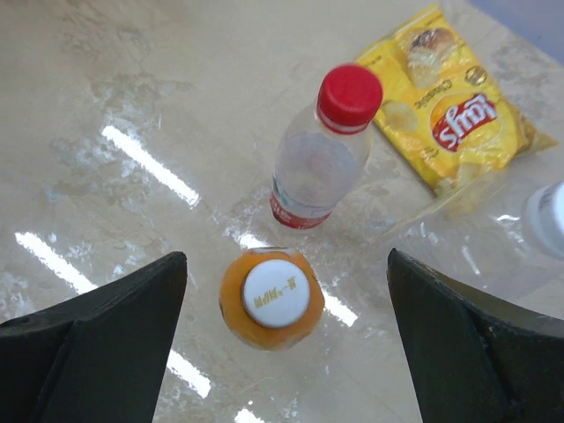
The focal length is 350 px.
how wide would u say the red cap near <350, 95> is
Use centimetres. 3.0
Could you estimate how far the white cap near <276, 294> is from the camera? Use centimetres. 17.8
